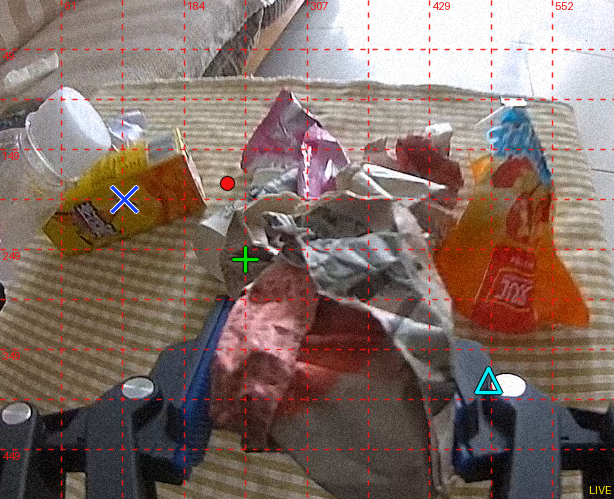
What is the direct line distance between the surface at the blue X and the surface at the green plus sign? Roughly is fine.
They're about 0.21 metres apart.
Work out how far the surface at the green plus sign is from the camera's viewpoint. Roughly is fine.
Its depth is about 0.12 metres.
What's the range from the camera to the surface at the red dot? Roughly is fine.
Somewhere near 0.34 metres.
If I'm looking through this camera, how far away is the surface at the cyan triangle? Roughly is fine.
About 0.08 metres from the camera.
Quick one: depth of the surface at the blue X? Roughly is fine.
I'd say 0.30 metres.
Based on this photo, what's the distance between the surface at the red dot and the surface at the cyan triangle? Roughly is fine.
Looks like 0.30 metres.
